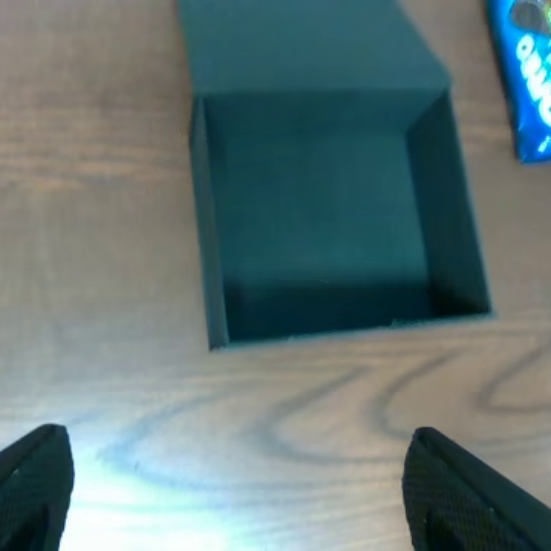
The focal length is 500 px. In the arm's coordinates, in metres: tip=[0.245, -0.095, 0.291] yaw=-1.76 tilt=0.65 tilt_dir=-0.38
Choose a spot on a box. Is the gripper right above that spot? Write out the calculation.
Box: at (339, 227)
Spot straight below the gripper: (176, 389)
Offset right in the image: about 0.136 m
Offset up in the image: about 0.138 m
Image right, in the arm's axes = (cos(yaw), sin(yaw)) = (cos(-1.76), sin(-1.76)) = (-0.188, -0.982)
Image up, in the arm's axes = (-sin(yaw), cos(yaw)) = (0.982, -0.188)
Move = offset right * image right + offset up * image up = 0.136 * (-0.188, -0.982) + 0.138 * (0.982, -0.188) = (0.110, -0.159) m
Goal = tip + move = (0.245, -0.095) + (0.110, -0.159) = (0.355, -0.254) m
Distance to move = sqrt(0.110^2 + (-0.159)^2) = 0.193 m
Lined up (within 0.02 m)? 0.193 >= 0.02, so no
